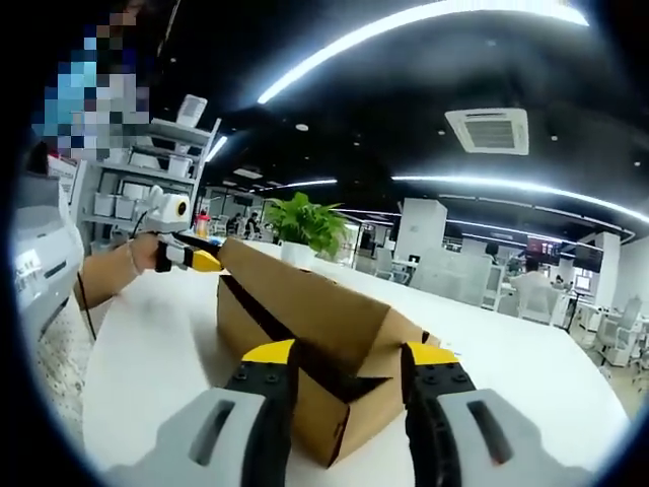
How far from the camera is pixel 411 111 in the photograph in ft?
7.108

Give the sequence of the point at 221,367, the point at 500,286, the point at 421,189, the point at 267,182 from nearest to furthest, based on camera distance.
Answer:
the point at 221,367
the point at 500,286
the point at 421,189
the point at 267,182

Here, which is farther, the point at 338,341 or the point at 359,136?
the point at 359,136

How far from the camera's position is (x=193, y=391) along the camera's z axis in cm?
14.4

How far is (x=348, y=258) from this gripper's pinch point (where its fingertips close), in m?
5.288

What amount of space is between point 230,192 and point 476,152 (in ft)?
18.629

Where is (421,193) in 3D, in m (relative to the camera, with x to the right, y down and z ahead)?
(2.015, -1.374, 5.016)

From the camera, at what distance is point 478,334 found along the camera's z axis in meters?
0.482

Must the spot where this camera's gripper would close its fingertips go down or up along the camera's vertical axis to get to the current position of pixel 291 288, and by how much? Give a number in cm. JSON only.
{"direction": "up", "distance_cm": 2.8}

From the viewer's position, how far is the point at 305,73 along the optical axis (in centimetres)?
183.4

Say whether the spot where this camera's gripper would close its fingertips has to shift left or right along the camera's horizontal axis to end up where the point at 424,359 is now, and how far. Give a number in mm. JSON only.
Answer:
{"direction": "right", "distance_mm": 26}

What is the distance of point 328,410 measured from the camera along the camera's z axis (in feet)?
0.341

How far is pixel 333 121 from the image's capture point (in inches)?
110.81

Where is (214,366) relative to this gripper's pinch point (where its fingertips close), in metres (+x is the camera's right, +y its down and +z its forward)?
(-0.170, 0.093, 0.073)

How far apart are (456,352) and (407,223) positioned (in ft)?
17.291

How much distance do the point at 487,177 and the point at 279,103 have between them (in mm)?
3661

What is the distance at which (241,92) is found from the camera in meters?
2.208

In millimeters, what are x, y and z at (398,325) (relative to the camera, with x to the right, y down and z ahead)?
(31, 42, 107)

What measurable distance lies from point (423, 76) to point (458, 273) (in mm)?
1942

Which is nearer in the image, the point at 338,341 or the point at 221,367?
the point at 338,341

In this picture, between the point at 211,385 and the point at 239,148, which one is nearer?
the point at 211,385

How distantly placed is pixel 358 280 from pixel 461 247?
535.6cm

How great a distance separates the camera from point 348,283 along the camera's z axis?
91.6cm

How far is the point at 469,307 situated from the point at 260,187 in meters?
5.673

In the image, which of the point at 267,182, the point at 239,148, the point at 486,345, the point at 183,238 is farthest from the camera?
the point at 267,182

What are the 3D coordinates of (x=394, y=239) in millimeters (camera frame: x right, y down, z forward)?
(1381, -198, 5409)

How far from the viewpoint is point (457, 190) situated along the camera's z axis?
421.3cm
